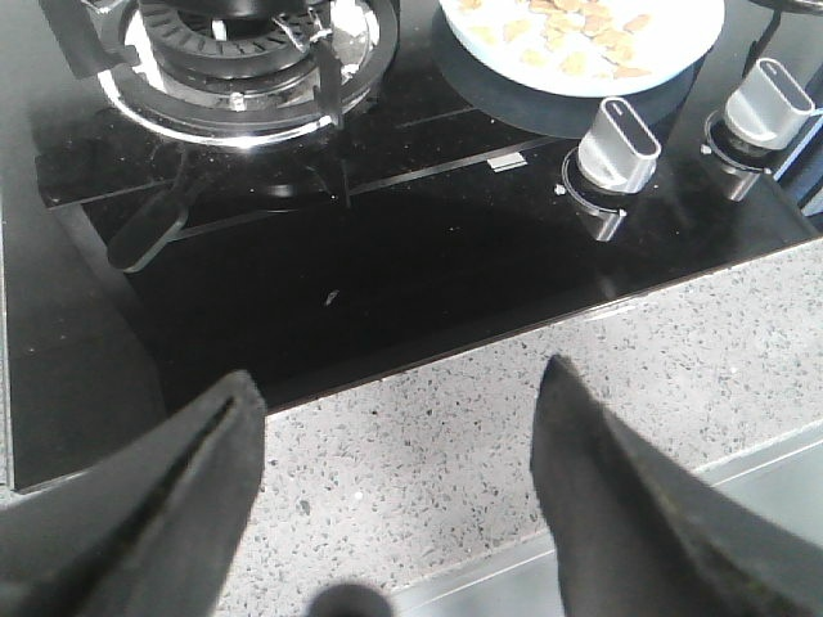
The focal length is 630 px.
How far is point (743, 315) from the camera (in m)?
0.317
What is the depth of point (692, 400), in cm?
29.5
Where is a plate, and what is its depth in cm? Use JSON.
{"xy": [502, 32], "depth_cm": 41.1}
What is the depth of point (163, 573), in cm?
7.7
